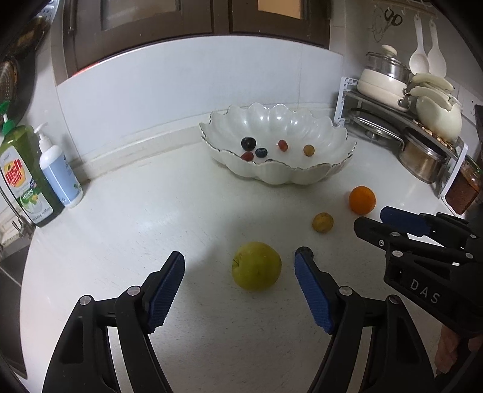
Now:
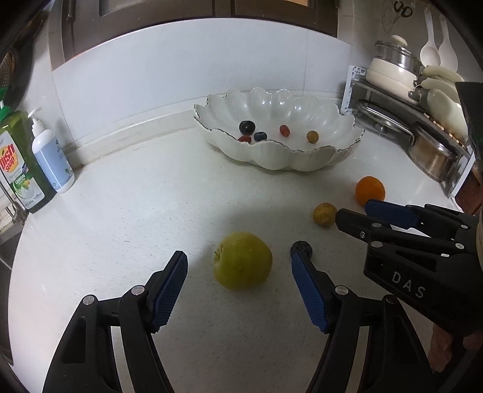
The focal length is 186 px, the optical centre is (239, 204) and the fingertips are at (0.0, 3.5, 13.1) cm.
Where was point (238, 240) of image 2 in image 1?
[252, 248]
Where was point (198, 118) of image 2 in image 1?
[205, 138]
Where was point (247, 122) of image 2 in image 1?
[248, 139]
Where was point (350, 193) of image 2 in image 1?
[344, 202]
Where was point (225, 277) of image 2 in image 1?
[243, 280]
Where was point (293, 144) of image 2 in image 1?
[292, 159]
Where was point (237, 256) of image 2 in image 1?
[253, 262]
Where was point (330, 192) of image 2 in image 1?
[326, 202]
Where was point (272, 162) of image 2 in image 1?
[275, 178]
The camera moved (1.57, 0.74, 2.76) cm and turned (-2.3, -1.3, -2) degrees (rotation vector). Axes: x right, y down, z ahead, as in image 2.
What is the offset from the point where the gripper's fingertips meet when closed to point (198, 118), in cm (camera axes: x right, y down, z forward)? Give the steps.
Same point in image 1: (205, 138)
Lens distortion: too large to triangulate
Depth: about 25.8 cm
Right of the camera: about -6.2 cm
Down from the camera: about -13.1 cm
Offset = (right, down, depth) - fingertips = (-6.2, -13.1, 25.8) - (0.0, 3.5, 13.1) = (-6.2, -16.6, 12.7) cm
If I closed now, would that point be between the fingertips? no
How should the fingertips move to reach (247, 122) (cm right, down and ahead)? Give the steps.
Same point in image 1: (248, 139)
Lens distortion: small
Without the rotation = (248, 139) rotated by (2.3, 1.3, 2) degrees = (255, 131)
Disparity in y = 131 - 122 = 9 px, too small to triangulate
Depth: about 30.9 cm
Right of the camera: about 1.5 cm
Down from the camera: about -14.7 cm
Offset = (right, down, depth) - fingertips = (1.5, -14.7, 30.9) - (0.0, 3.5, 13.1) = (1.5, -18.2, 17.8) cm
If I closed now, would that point be between the fingertips? no
